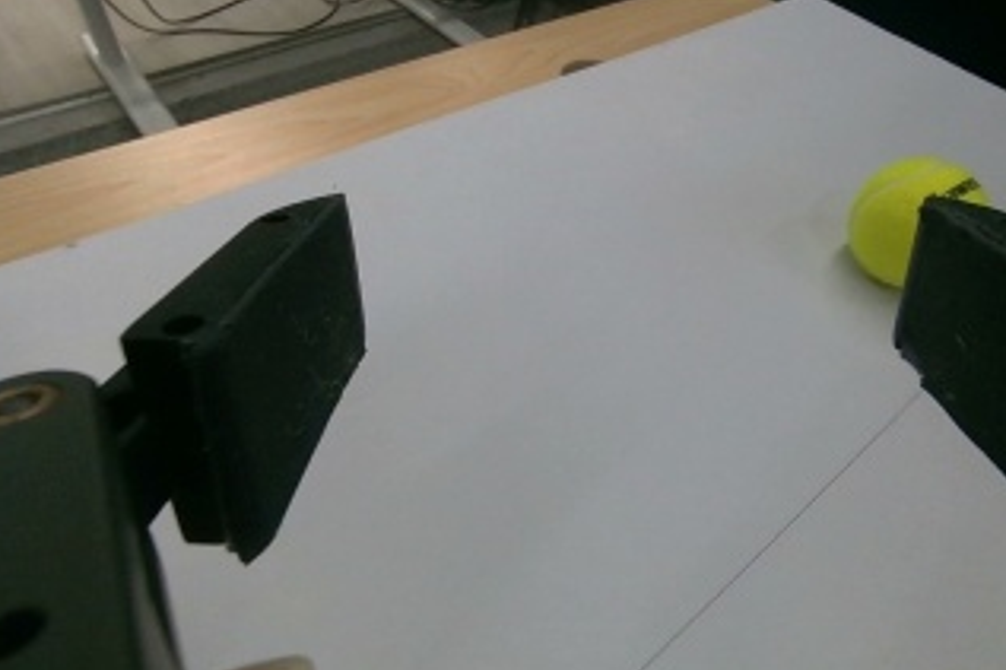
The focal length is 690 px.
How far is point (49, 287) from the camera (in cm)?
30.1
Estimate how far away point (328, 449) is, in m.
0.261
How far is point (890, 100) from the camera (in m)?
0.510
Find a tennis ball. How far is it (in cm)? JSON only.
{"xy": [915, 176], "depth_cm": 32.8}
